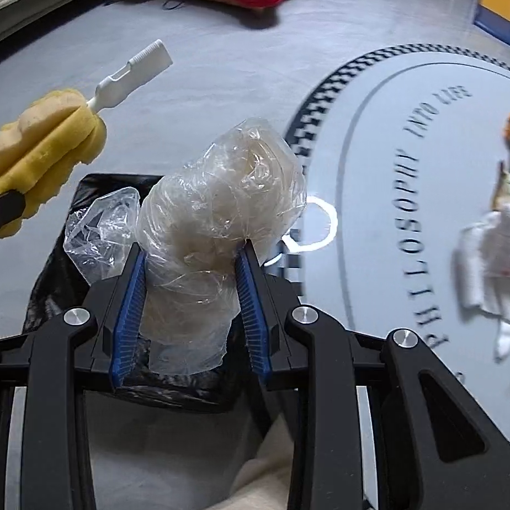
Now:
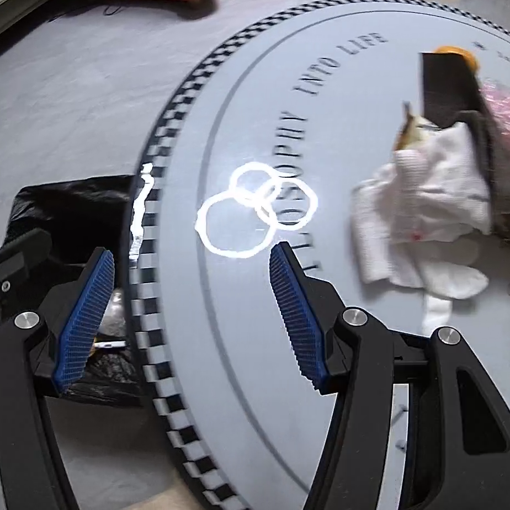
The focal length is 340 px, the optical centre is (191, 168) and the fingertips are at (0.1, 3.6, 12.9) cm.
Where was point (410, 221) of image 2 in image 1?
[505, 260]
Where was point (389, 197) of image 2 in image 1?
[493, 239]
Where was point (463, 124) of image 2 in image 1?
out of view
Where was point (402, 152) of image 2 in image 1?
[508, 205]
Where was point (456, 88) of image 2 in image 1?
out of view
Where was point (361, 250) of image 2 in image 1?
[465, 279]
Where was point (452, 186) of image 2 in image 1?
out of view
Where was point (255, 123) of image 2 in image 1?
[376, 156]
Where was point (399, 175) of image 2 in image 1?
[503, 222]
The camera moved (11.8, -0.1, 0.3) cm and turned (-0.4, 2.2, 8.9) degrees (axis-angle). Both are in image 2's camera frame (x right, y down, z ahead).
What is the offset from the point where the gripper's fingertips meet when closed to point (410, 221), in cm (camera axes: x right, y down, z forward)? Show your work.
Same point in image 1: (505, 260)
Lens distortion: too large to triangulate
Depth: about 19.4 cm
Right of the camera: about 14.8 cm
Down from the camera: about 3.6 cm
Offset = (right, down, depth) - fingertips = (14.8, 3.6, 19.4) - (0.1, 3.6, 12.9) = (14.7, 0.0, 6.5) cm
Between the fingers? no
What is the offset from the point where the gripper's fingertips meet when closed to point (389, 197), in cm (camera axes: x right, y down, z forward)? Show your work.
Same point in image 1: (493, 239)
Lens distortion: too large to triangulate
Depth: about 20.7 cm
Right of the camera: about 13.8 cm
Down from the camera: about 2.0 cm
Offset = (right, down, depth) - fingertips = (13.8, 2.0, 20.7) - (0.1, 3.6, 12.9) = (13.7, -1.6, 7.8) cm
Between the fingers? no
